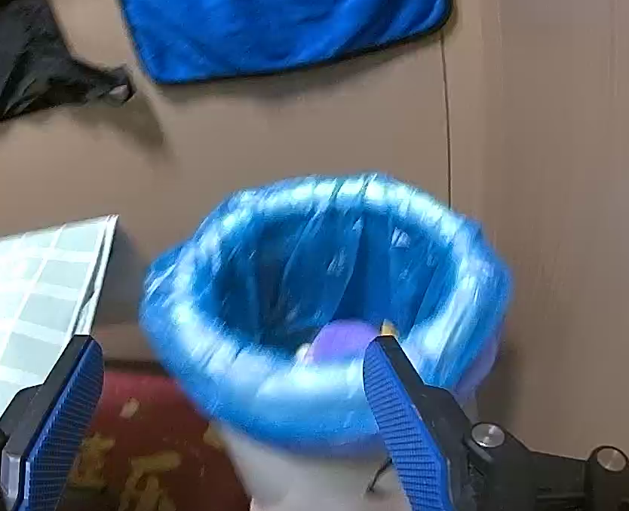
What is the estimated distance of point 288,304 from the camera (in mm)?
465

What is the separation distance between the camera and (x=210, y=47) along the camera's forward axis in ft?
1.471

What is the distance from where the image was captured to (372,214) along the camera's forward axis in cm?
40.7

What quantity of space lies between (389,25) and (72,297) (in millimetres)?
409

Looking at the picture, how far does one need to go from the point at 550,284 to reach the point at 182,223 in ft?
1.518

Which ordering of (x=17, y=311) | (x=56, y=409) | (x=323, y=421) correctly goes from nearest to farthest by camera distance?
(x=56, y=409) < (x=323, y=421) < (x=17, y=311)

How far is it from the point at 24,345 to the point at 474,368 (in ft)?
1.062

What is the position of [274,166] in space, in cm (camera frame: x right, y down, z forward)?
(-4.7, -10.8, 55.5)

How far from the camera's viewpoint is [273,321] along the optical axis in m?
0.468

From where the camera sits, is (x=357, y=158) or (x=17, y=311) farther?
(x=357, y=158)

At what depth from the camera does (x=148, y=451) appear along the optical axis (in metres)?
0.764

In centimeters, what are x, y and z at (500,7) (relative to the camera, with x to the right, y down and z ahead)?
(19.0, -23.0, 37.6)

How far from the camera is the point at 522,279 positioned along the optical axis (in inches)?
17.98

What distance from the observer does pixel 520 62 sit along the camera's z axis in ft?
1.214

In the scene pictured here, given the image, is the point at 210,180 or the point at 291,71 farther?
the point at 210,180

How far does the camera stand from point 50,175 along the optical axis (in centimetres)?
57.3

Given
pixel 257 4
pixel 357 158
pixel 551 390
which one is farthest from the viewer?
pixel 357 158

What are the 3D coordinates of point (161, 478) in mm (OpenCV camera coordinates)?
(-254, 402, 721)

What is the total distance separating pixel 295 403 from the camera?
253mm

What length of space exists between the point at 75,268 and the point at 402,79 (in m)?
0.393

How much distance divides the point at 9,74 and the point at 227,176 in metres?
0.325

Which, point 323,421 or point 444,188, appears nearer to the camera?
point 323,421

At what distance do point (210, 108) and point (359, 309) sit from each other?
0.284 m
